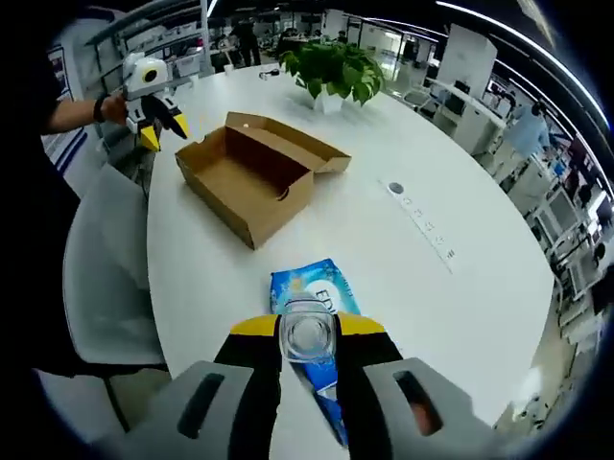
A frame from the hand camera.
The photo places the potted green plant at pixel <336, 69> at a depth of 50 centimetres.
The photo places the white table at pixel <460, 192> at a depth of 49 centimetres.
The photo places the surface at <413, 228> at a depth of 40 centimetres.
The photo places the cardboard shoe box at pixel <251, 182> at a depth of 45 centimetres.
